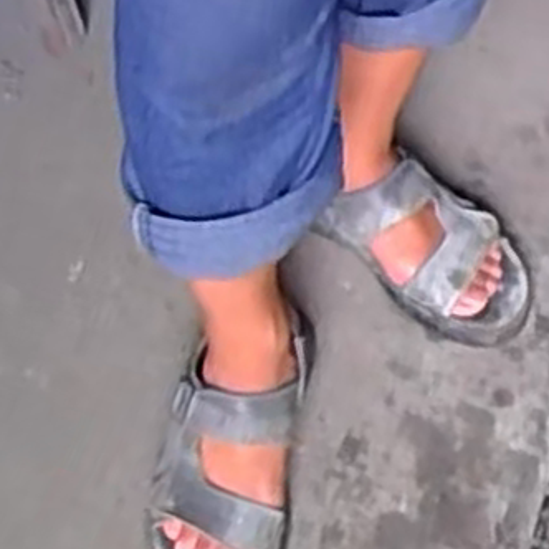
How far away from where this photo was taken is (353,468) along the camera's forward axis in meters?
0.930

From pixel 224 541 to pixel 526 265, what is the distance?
35.2cm

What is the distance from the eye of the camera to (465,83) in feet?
3.833

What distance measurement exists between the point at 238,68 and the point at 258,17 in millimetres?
37

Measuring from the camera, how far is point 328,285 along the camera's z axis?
101.4 cm

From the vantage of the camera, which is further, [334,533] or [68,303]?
[68,303]

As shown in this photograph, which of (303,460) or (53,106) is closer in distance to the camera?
(303,460)

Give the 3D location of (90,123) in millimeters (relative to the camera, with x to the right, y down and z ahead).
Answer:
(-185, -152, 1151)

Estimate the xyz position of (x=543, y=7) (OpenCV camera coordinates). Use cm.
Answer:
(27.8, -27.7, 121.8)

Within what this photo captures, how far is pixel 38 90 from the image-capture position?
3.860 ft

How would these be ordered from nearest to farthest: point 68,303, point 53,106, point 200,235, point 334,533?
1. point 200,235
2. point 334,533
3. point 68,303
4. point 53,106

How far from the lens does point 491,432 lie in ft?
3.082

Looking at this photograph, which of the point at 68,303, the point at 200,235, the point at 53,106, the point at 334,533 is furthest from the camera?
the point at 53,106

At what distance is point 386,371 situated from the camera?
3.204ft

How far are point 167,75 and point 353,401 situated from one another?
1.431 feet

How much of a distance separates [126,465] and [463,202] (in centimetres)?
35.8

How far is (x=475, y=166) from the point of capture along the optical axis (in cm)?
108.0

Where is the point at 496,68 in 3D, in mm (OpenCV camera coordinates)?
(224, -209, 1190)

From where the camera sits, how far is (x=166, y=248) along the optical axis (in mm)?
757

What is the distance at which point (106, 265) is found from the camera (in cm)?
103.3

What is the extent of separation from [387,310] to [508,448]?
152 millimetres

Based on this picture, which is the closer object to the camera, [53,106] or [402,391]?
[402,391]

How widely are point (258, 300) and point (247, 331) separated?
0.024m
